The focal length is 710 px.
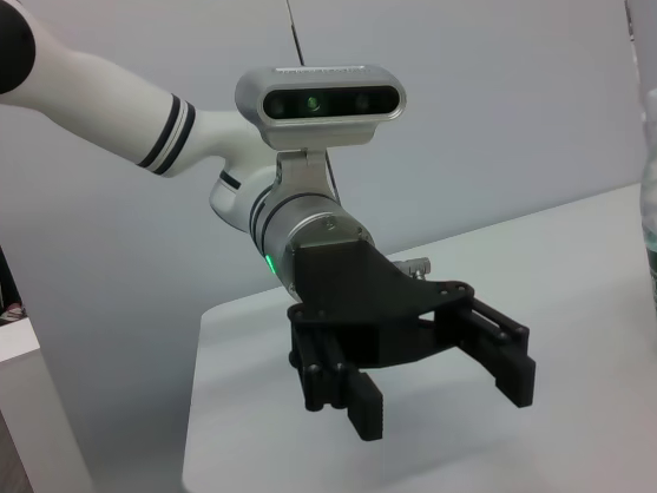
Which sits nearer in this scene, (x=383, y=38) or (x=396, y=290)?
(x=396, y=290)

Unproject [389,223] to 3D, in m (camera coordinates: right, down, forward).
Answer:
(0.078, -0.029, 0.898)

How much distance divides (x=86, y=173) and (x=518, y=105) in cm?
52.4

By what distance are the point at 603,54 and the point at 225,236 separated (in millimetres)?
516

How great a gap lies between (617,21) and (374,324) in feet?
2.31

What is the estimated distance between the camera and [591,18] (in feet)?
2.83

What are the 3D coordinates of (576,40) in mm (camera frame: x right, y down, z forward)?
(303, -252, 869)

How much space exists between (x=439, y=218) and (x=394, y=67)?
0.645 feet

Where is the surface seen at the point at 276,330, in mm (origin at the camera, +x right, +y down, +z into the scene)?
(-53, 86, 729)

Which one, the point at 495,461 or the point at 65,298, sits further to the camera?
the point at 65,298

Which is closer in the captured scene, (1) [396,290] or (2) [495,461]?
(1) [396,290]

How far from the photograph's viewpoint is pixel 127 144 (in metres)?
0.50

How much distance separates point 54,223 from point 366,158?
1.225 feet

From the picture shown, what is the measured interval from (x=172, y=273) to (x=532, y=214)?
0.46 metres

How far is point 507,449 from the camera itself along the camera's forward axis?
42.4cm

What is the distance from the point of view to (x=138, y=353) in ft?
2.93

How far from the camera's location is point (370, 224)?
0.90 metres

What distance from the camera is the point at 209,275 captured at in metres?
0.88

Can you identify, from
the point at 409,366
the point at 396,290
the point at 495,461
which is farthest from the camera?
the point at 409,366

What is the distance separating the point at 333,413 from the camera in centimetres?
52.7

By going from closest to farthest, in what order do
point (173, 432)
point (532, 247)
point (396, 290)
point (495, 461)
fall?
point (396, 290)
point (495, 461)
point (532, 247)
point (173, 432)

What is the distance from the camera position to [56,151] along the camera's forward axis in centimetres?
82.4

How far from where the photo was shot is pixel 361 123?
1.337ft
